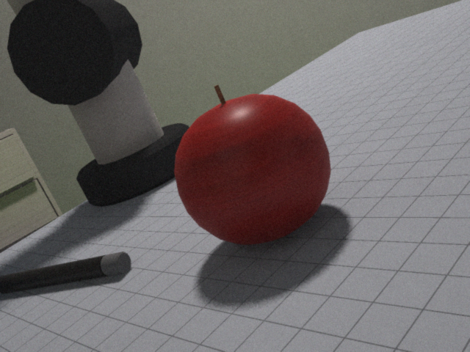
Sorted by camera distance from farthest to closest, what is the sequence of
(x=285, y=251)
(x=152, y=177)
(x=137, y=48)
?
(x=137, y=48), (x=152, y=177), (x=285, y=251)

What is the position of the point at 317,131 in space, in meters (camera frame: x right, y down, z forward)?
(0.042, -0.023, 0.270)

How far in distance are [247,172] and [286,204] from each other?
0.97 inches

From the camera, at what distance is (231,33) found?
2980mm

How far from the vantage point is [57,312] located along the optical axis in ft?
1.045

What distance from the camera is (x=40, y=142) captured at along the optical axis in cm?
346.1

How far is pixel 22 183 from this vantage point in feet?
5.910

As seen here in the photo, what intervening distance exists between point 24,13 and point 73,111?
9.7cm

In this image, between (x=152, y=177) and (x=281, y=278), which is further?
(x=152, y=177)

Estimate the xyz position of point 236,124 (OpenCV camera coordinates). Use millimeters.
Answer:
(1, -25, 253)

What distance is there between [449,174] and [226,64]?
2.853 meters

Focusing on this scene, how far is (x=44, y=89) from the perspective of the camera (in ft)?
1.562

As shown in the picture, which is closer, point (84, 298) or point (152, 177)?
point (84, 298)

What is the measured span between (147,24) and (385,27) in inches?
94.97

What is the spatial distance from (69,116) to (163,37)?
0.816 m

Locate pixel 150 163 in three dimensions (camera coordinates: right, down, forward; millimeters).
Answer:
(-78, -11, 488)

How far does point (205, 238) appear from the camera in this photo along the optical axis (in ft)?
1.081

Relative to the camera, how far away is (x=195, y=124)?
0.893ft

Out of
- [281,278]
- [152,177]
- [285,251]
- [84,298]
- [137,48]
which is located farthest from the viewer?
[137,48]

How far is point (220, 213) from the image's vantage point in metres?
0.256

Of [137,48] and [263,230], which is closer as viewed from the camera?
[263,230]

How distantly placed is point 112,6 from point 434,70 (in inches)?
12.07

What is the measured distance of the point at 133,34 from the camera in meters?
0.529
